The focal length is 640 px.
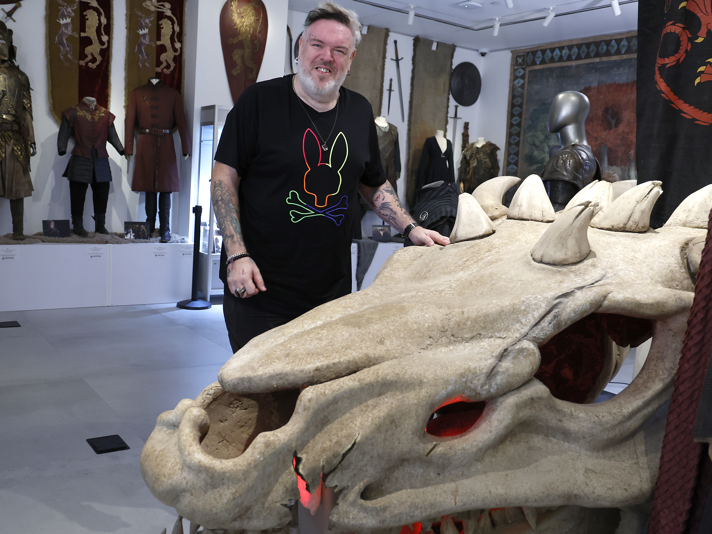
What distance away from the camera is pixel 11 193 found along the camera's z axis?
6223mm

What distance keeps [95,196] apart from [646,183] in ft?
21.1

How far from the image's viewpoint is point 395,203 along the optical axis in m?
2.38

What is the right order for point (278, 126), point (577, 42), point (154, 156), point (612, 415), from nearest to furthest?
point (612, 415)
point (278, 126)
point (154, 156)
point (577, 42)

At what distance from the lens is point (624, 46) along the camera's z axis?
8.86m

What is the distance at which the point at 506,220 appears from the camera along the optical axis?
173 centimetres

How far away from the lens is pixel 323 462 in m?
1.03

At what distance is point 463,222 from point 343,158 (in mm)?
687

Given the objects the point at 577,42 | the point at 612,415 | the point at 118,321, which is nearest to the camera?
the point at 612,415

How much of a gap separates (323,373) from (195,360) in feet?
13.1

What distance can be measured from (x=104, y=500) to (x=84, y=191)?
4.78 metres

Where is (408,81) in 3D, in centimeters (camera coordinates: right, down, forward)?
(80, -281, 972)

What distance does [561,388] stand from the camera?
1.62 m

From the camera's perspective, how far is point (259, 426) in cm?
118

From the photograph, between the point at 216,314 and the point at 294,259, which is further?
the point at 216,314

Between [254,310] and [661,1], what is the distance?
2.03 m

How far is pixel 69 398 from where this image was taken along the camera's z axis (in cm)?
387

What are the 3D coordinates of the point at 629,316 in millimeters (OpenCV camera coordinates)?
(572, 102, 1357)

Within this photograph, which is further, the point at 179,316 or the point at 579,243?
the point at 179,316

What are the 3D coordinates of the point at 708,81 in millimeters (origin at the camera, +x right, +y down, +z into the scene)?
(1325, -698, 2450)

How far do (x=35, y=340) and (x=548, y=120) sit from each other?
5019 mm

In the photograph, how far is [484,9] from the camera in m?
8.28
